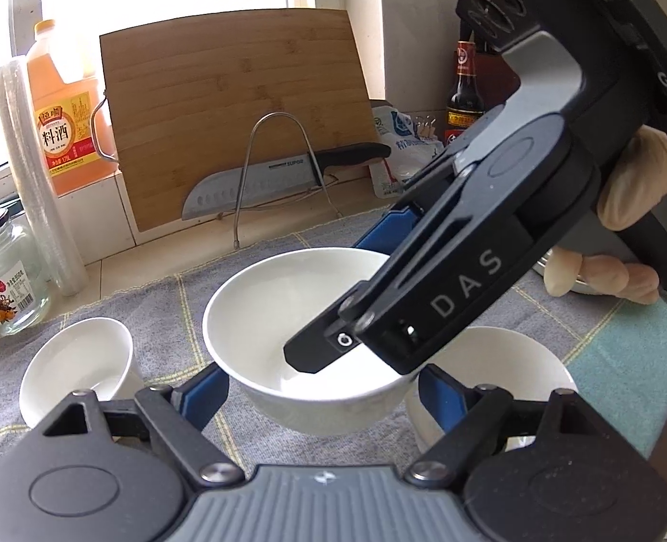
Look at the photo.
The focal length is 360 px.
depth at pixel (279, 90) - 416 mm.
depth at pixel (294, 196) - 540 mm.
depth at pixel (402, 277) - 93 mm.
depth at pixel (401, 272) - 96 mm.
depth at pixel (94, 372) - 244 mm.
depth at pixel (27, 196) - 285 mm.
